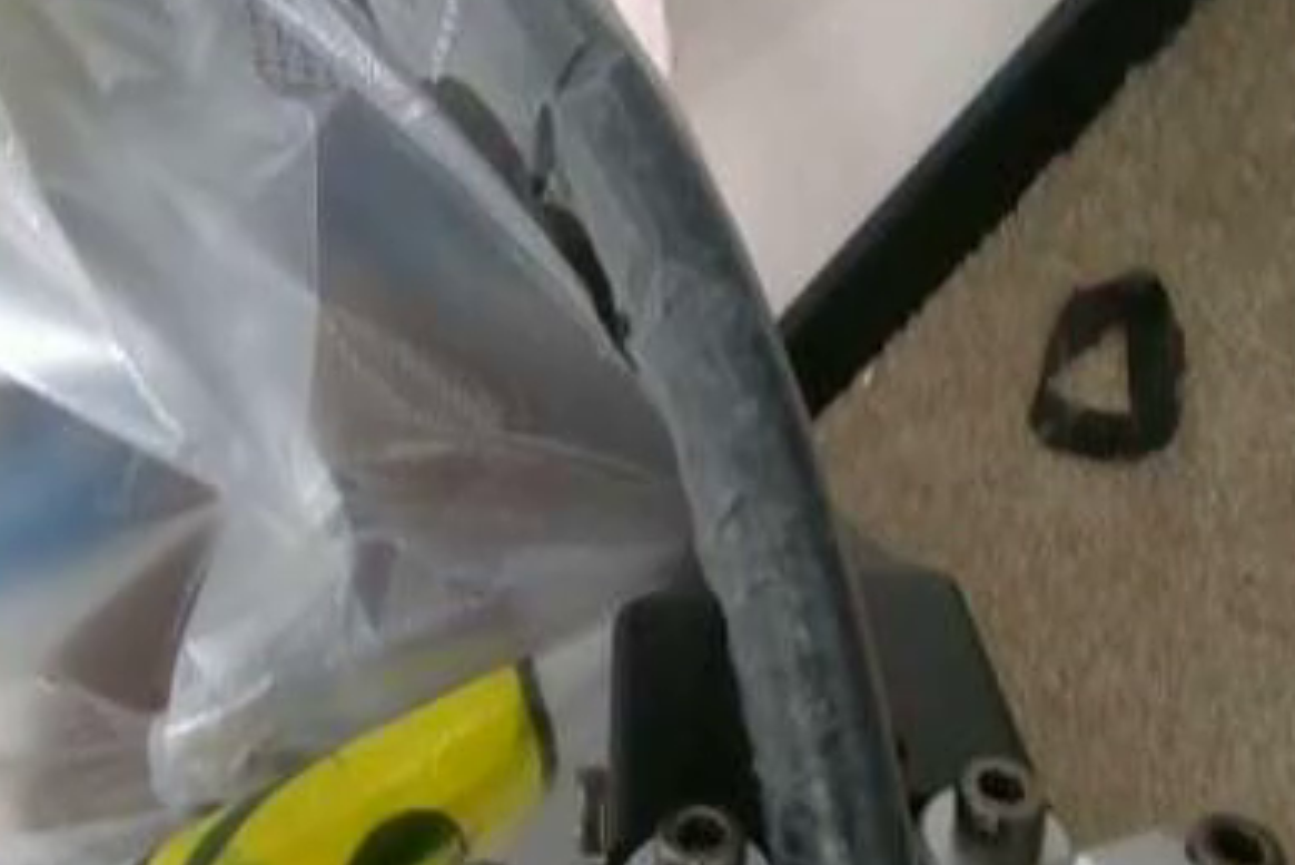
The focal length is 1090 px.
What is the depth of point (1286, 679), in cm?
36.9
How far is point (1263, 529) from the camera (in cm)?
38.7
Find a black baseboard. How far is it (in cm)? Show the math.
Location: (1039, 118)
Edges: (1058, 3), (1129, 69)
Span in the image = √((1129 - 1058)² + (69 - 3)²) = 97 px
Physical span ≈ 4.2 cm
Depth = focal length × physical span / span in the image = 1090 × 4.2 / 97 = 47.2 cm
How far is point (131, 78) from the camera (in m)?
0.139
